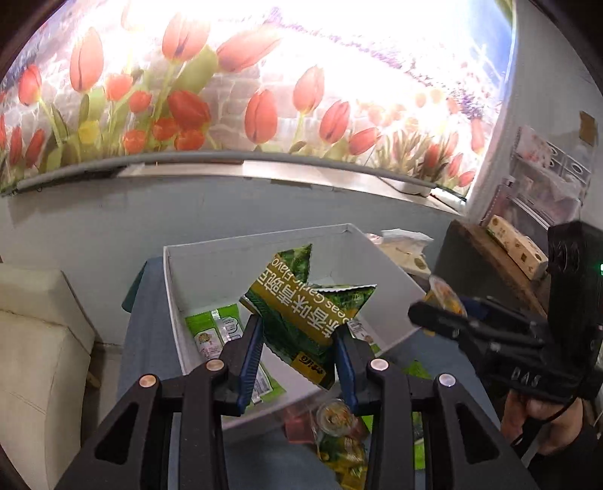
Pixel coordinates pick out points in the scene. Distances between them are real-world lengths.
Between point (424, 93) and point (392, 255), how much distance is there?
0.397 m

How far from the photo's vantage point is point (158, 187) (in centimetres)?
38.9

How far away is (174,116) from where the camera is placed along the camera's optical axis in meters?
0.293

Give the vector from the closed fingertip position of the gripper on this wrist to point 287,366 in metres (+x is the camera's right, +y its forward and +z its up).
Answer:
(-0.012, 0.148, -0.103)

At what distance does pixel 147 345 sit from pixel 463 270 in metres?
1.149

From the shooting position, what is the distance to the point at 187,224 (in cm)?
45.6

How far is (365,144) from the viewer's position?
1.452 feet

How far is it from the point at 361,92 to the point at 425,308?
1.388ft

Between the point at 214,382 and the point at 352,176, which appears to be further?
the point at 352,176

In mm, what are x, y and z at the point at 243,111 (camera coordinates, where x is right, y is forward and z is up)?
(-93, 330, 254)

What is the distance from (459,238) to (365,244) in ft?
2.002

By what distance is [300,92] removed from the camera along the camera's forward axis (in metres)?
0.332

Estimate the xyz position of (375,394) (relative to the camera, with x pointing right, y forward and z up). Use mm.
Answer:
(27, 68, -47)

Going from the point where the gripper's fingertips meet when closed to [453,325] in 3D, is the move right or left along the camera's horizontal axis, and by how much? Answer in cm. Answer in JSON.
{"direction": "right", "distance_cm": 10.1}

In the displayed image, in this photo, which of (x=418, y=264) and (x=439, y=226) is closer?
(x=418, y=264)

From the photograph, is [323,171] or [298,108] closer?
[298,108]

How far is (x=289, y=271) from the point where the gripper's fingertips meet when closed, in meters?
0.034

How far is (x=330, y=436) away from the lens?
0.632ft

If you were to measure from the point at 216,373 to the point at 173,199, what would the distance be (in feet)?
1.444

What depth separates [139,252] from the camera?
1.509 ft

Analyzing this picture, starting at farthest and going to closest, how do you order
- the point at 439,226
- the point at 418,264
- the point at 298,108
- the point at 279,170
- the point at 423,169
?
1. the point at 439,226
2. the point at 423,169
3. the point at 279,170
4. the point at 418,264
5. the point at 298,108

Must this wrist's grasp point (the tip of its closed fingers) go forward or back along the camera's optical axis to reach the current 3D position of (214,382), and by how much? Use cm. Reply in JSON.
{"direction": "back", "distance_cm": 6.1}

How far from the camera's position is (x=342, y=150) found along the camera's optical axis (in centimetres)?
43.9

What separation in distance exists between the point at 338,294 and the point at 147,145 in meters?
0.401

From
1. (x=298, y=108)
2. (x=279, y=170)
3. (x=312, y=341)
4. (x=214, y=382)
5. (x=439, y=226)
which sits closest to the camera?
(x=214, y=382)

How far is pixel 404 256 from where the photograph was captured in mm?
410

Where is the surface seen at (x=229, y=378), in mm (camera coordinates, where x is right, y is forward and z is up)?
(-25, 74, -43)
